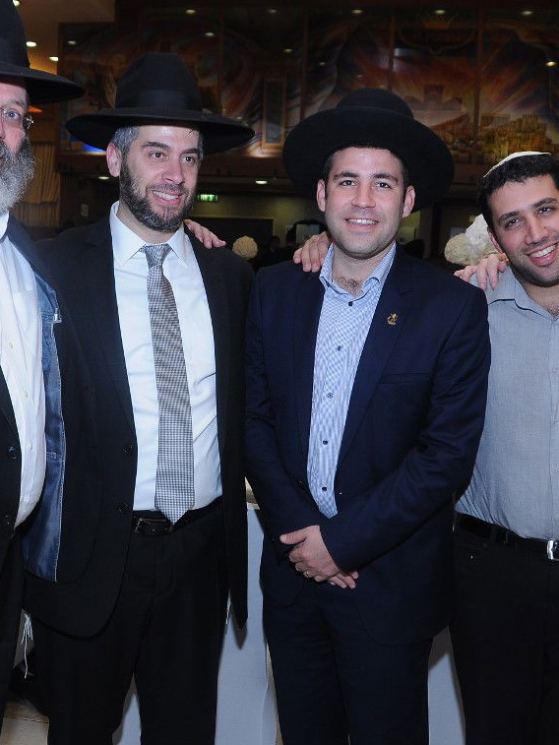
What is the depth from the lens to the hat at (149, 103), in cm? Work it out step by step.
Opposite edges: (66, 126), (253, 131)
Actual span parallel to the image plane ≈ 34.6 cm
Span in the image = √((253 - 66)² + (131 - 126)²) = 187 px
Focal length ≈ 940 px
Depth = focal length × actual span / span in the image = 940 × 34.6 / 187 = 173.9 cm
